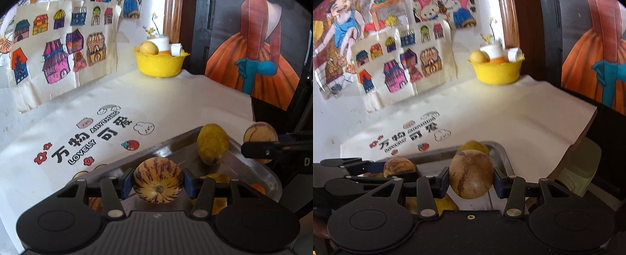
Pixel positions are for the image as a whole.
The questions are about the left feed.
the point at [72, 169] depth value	201 mm
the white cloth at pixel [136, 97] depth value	386 mm
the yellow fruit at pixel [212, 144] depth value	203 mm
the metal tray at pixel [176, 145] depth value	246 mm
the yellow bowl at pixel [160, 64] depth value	446 mm
